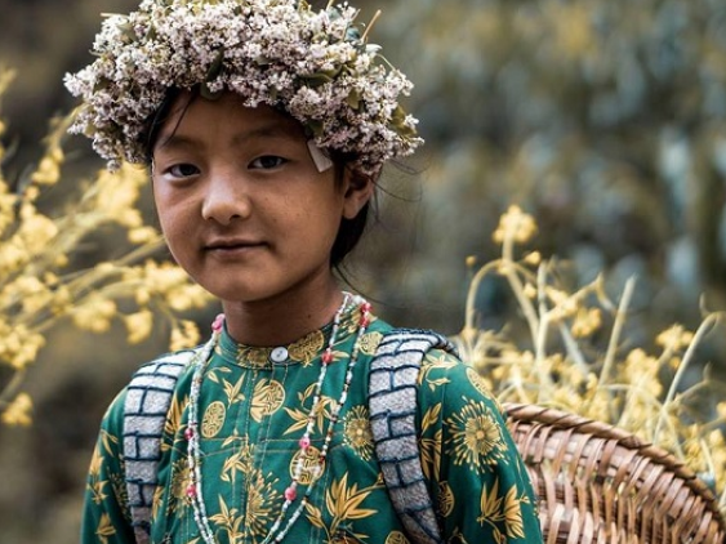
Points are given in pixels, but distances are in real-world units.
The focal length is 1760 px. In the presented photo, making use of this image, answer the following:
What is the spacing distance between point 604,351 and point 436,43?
210 centimetres

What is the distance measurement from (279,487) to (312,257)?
30 centimetres

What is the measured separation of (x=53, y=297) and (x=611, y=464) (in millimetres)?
1242

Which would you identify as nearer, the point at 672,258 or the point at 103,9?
the point at 672,258

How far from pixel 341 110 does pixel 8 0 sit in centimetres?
1000

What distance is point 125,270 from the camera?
3389mm

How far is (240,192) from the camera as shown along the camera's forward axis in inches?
87.0

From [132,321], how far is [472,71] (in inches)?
101

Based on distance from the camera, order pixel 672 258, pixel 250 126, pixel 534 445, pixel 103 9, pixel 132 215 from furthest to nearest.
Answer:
pixel 103 9 > pixel 672 258 > pixel 132 215 > pixel 534 445 > pixel 250 126

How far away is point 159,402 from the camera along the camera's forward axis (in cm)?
241

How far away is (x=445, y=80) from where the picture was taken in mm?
5864

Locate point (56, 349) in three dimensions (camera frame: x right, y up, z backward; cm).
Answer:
(-170, -43, -976)

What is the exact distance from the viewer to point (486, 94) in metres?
5.86

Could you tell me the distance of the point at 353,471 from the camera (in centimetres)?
224

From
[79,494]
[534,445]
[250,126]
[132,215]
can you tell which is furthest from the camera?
[79,494]

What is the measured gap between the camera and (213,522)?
2268 millimetres

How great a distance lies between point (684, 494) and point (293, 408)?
691 mm

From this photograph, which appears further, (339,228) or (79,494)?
(79,494)

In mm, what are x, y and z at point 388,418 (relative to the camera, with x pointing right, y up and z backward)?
(33, -186, -2236)

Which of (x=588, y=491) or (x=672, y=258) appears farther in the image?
(x=672, y=258)

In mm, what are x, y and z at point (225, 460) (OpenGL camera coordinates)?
(-180, -246, -2295)

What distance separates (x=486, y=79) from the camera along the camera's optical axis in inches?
229

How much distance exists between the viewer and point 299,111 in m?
2.23
